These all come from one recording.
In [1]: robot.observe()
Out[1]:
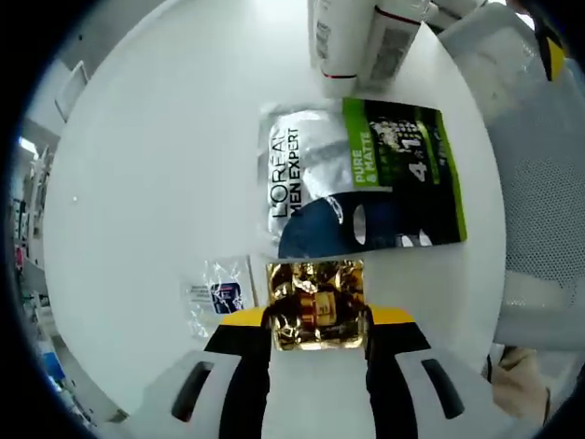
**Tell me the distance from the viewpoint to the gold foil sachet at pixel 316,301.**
around 12.1 cm

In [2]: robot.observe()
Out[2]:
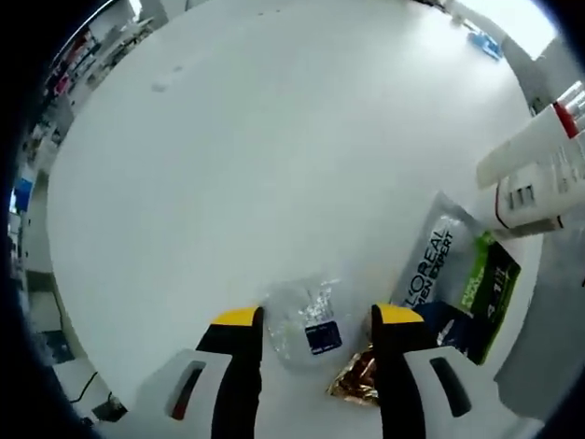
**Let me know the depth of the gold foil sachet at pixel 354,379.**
around 10.6 cm

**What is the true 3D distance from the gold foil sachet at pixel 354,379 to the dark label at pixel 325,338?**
around 4.6 cm

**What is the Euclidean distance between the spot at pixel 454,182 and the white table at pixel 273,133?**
around 16.4 cm

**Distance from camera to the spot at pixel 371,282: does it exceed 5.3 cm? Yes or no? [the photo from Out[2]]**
yes

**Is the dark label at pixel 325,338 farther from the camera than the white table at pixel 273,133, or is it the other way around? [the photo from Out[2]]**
the white table

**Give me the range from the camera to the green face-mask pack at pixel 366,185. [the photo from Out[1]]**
around 12.2 cm

